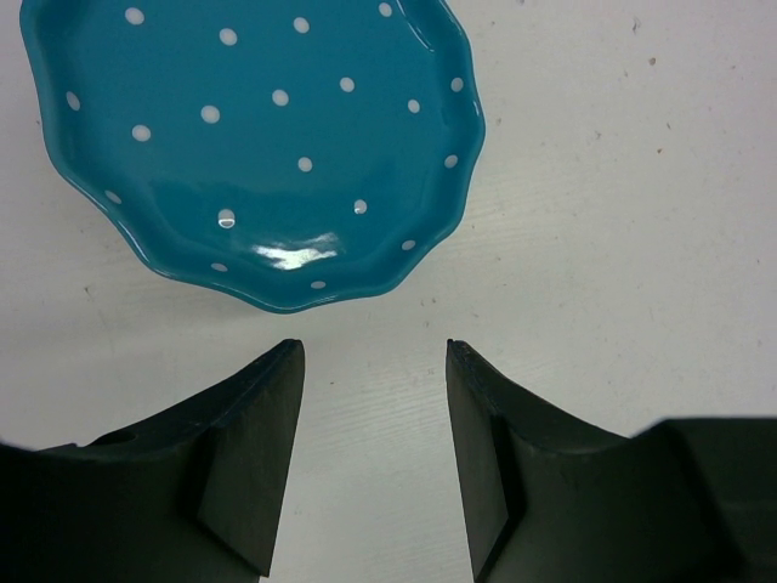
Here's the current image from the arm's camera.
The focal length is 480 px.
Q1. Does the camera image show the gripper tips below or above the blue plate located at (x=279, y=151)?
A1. The gripper tips appear below the blue plate located at (x=279, y=151) in the camera image.

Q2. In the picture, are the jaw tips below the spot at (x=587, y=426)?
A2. No.

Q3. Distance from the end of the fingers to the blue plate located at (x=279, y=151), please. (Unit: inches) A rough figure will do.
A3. That's about 5 in.

